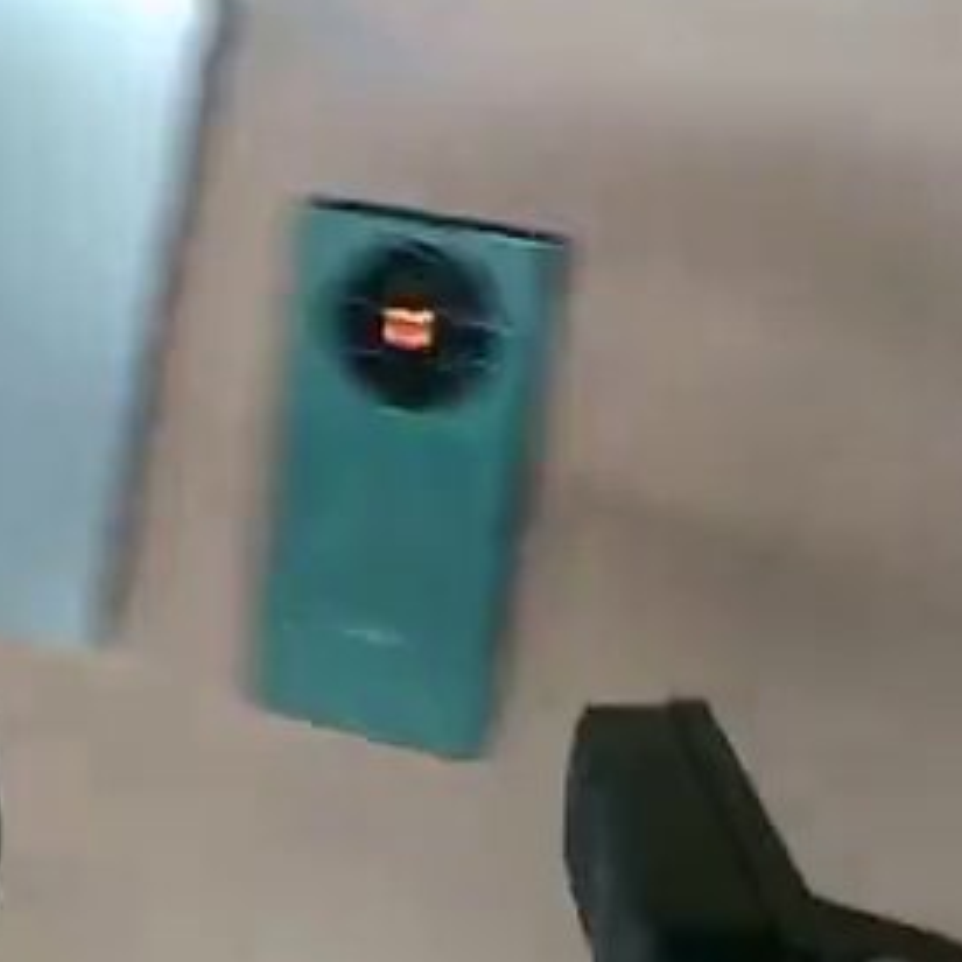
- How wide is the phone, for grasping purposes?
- 7.3 centimeters
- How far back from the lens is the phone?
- 38.2 centimeters
